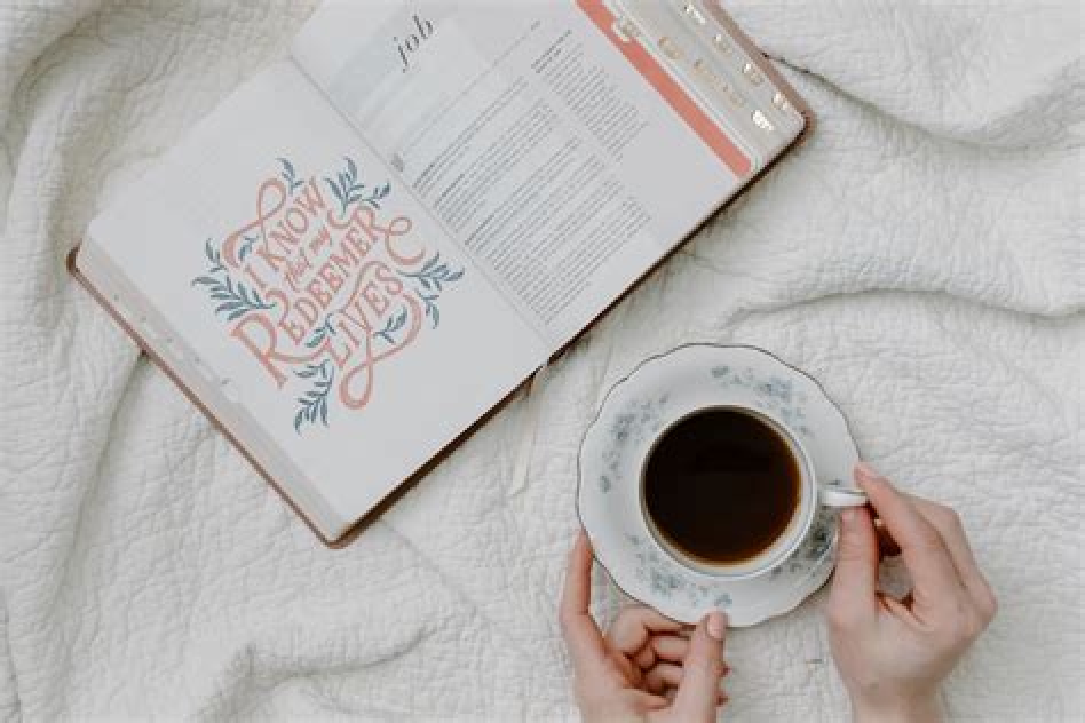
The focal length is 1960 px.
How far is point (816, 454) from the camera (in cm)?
104.8
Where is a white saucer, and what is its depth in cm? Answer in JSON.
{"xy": [630, 449], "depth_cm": 105.4}
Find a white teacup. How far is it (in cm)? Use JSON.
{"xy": [795, 522], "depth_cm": 103.2}
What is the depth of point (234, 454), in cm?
110.5
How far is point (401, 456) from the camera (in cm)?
108.2
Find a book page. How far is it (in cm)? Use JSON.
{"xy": [314, 294], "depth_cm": 108.8}
